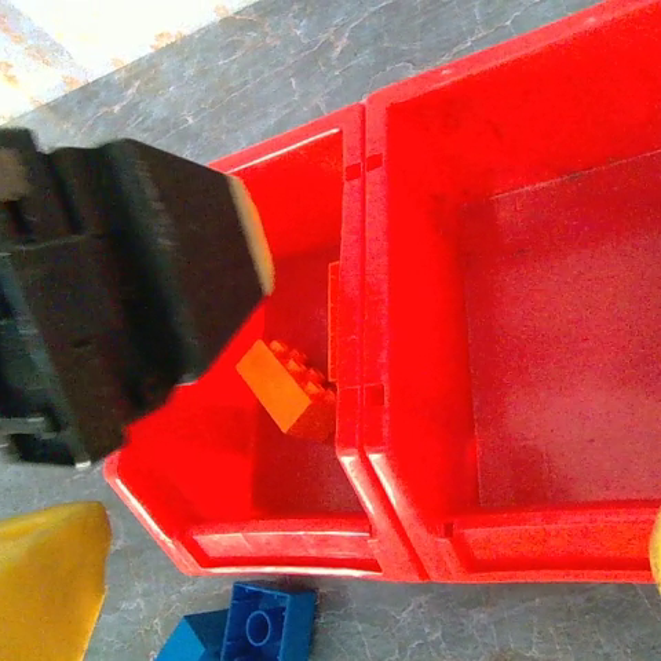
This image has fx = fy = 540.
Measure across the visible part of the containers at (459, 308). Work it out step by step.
Real span ≈ 18.4 cm
Edges: (459, 61), (459, 581)
Apparent span = 581 - 61 = 520 px
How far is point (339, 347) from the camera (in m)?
0.18
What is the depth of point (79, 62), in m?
0.55
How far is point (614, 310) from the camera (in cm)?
21.7
